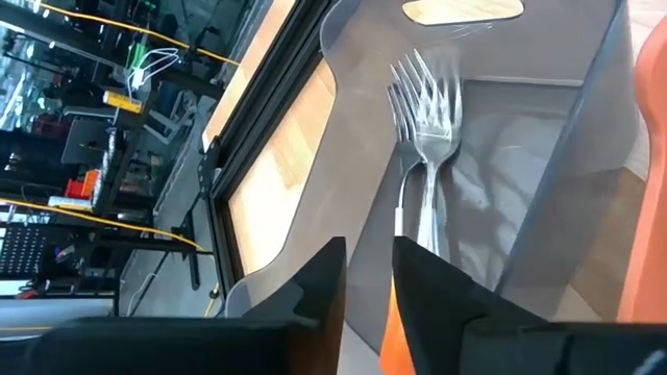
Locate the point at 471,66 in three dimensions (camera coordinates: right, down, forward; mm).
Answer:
(81, -75, 200)

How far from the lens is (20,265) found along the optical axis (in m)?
1.70

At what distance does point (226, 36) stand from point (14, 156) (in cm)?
204.2

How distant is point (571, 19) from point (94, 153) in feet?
6.87

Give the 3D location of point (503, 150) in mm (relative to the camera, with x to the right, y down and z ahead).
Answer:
(88, -21, 176)

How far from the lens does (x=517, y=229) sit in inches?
6.38

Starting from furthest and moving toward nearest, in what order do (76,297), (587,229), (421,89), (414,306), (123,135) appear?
(76,297)
(123,135)
(421,89)
(587,229)
(414,306)

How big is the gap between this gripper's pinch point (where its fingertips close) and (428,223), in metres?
0.09

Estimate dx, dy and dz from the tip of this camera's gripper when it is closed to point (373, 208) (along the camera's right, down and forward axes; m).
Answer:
(0.015, -0.007, 0.117)

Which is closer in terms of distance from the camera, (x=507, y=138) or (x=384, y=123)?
(x=507, y=138)

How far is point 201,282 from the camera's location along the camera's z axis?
2.48 meters

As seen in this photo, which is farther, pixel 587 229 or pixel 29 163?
pixel 29 163

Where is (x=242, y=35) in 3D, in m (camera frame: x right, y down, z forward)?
(-0.800, -1.318, 2.852)

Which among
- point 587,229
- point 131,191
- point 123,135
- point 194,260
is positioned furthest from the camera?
point 131,191

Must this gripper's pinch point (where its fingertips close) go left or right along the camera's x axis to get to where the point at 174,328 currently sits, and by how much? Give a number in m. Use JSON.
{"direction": "left", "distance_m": 0.027}

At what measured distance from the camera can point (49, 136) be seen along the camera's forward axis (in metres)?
2.94

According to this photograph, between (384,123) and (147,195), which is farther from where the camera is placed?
(147,195)

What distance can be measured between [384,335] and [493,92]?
15.4cm

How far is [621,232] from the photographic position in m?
0.13

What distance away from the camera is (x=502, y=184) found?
172 mm

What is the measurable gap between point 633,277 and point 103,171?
6.426 ft

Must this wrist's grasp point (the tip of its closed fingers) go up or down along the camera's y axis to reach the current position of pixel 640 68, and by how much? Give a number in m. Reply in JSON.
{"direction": "up", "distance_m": 0.048}

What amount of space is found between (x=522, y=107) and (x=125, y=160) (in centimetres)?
180.9

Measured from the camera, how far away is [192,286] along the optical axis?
2587 mm

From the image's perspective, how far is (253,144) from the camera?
374 millimetres

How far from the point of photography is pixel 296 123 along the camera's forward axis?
13.18 inches

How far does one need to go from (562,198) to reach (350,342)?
14.4cm
